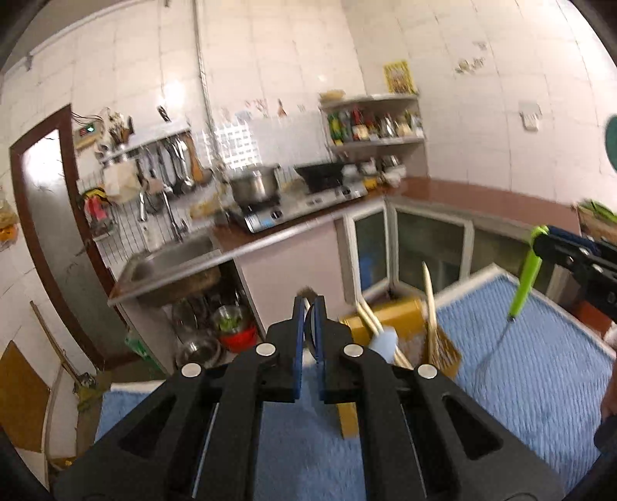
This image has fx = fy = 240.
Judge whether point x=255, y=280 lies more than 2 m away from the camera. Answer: no
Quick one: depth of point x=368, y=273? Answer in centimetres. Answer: approx. 145.4 cm
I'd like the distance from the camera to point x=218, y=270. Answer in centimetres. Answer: approx. 107.9 cm
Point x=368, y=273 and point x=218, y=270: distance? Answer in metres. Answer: approx. 0.890 m
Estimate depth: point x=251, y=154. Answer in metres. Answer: approx. 1.444 m
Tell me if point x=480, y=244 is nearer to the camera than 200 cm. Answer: yes
